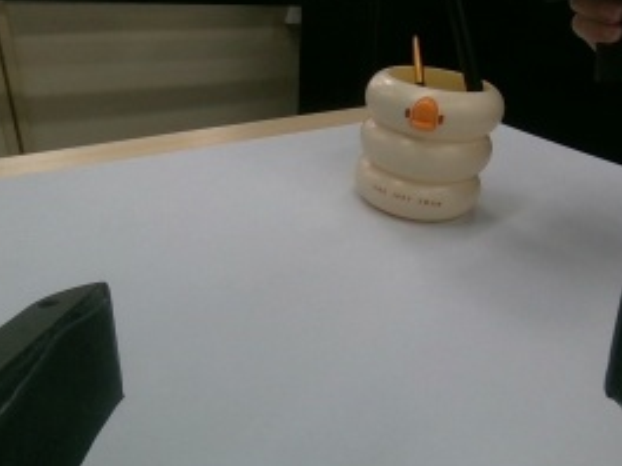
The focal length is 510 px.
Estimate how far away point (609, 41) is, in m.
0.324
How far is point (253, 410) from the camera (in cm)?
22.3
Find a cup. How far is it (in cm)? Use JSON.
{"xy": [429, 123], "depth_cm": 34.5}
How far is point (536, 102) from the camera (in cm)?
113.0
